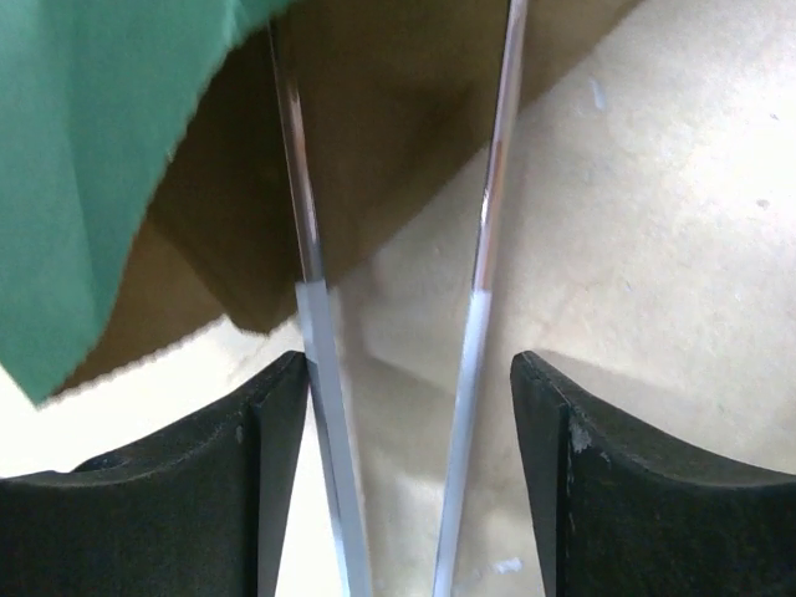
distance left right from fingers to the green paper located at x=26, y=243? 57 millimetres left
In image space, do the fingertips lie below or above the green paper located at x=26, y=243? below
